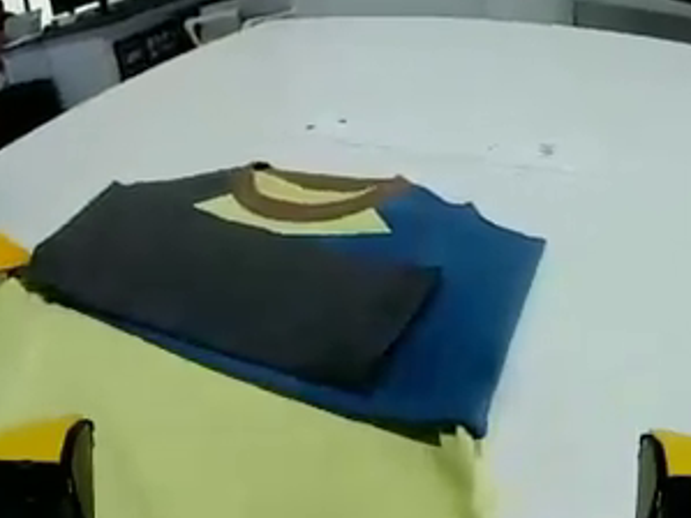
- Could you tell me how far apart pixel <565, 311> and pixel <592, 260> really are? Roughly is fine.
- 5 centimeters
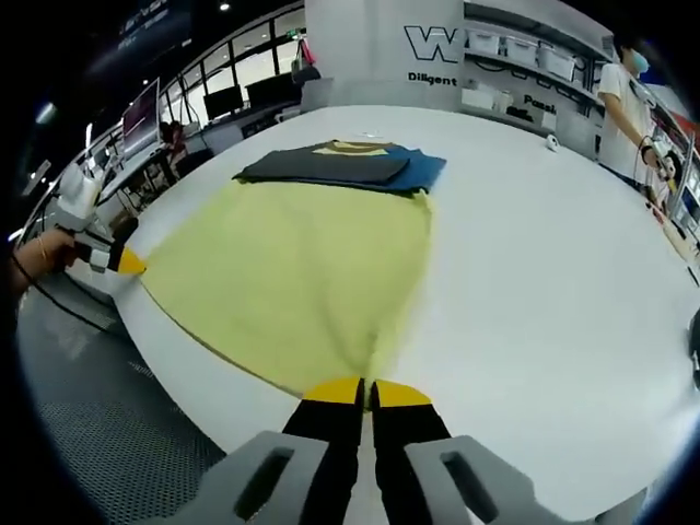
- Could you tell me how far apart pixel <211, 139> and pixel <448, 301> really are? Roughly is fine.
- 266 centimeters
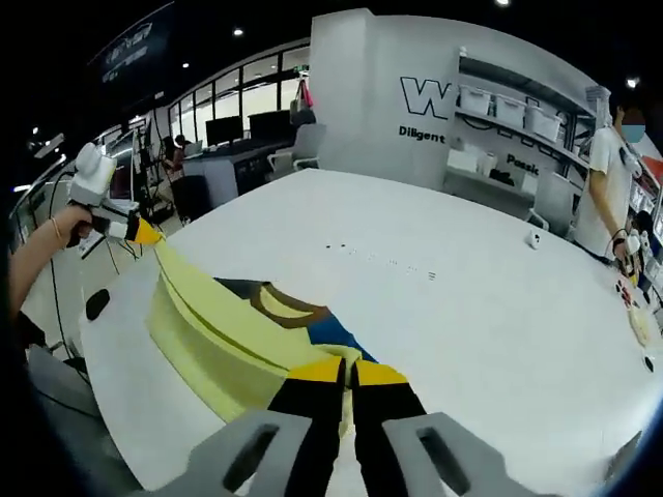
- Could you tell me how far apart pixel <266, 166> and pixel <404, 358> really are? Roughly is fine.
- 238 centimeters
